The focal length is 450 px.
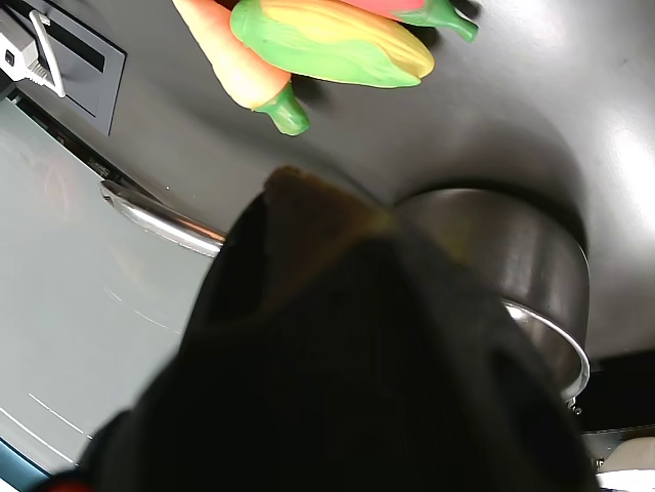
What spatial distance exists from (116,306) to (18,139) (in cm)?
27.6

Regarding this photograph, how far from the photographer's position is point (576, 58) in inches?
7.46

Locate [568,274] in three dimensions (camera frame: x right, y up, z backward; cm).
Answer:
(16.9, -1.7, -25.6)

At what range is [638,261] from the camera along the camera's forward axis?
280 millimetres

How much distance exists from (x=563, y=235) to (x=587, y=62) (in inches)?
5.10

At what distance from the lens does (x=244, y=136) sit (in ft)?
1.207

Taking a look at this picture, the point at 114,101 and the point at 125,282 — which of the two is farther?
the point at 125,282

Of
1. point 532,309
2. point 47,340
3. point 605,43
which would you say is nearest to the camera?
point 605,43

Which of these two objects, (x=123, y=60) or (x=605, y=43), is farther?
(x=123, y=60)

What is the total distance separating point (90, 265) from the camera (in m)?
0.511

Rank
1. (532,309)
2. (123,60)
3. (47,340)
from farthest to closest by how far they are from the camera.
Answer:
(47,340) → (123,60) → (532,309)

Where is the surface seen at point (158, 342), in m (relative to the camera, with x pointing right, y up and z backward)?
(-0.206, -0.122, -0.535)

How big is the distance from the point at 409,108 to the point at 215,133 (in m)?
0.185

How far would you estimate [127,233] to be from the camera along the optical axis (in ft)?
1.764

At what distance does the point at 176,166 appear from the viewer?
45.1cm

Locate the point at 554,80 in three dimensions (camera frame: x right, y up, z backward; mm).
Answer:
(137, 98, -209)

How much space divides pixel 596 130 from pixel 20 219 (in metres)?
0.627

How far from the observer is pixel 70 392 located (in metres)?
0.470

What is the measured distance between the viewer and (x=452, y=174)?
307 millimetres

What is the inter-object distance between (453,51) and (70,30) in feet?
1.133

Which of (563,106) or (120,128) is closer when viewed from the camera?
(563,106)

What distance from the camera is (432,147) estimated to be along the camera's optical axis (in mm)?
294
